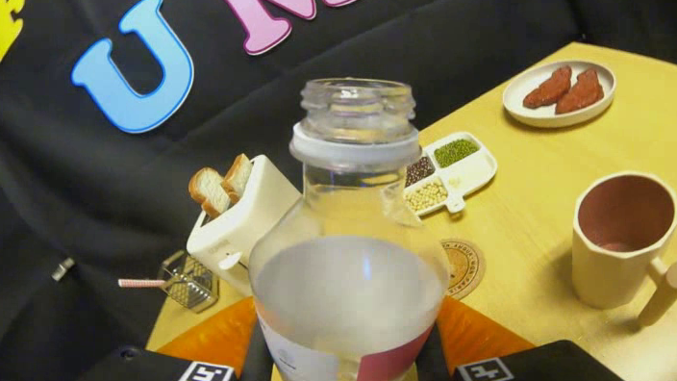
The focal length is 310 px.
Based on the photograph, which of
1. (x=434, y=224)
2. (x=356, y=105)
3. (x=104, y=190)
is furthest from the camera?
(x=104, y=190)

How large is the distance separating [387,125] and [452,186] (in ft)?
1.20

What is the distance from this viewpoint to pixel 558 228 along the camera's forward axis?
27.3cm

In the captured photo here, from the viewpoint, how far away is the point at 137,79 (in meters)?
0.56

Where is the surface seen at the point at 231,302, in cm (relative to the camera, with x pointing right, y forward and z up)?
(-17.8, 47.5, -21.7)

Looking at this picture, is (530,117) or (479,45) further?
(479,45)

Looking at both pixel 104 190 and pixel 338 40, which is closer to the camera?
pixel 338 40

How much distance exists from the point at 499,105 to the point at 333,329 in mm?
598

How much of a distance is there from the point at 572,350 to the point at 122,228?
0.92 metres

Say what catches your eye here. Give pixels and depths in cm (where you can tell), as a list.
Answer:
- cup (620, 240)
- uncapped bottle (350, 265): 8.4 cm

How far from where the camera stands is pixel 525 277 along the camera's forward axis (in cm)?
25.7

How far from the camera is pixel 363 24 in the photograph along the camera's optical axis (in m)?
0.58

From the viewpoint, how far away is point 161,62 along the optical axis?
553 mm

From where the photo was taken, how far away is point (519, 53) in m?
0.64

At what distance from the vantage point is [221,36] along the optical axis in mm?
550

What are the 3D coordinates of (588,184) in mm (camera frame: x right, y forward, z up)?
(293, 286, 0)

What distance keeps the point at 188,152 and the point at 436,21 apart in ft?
2.17

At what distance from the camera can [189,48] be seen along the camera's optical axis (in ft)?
1.81
